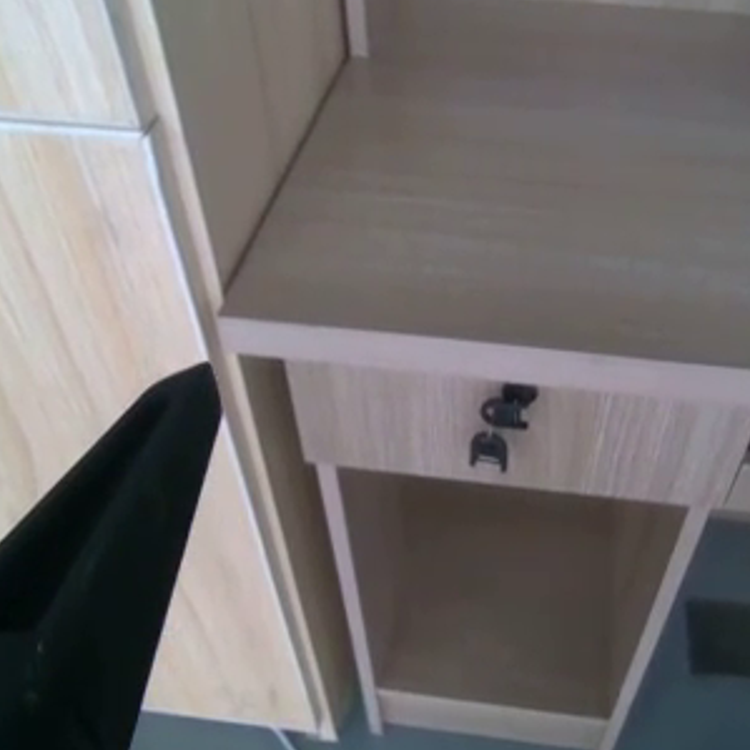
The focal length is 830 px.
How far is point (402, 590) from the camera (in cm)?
90.0
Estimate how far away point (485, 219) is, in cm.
49.6
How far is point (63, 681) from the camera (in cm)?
8.5
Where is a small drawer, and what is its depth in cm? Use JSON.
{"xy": [613, 445], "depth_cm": 49.0}
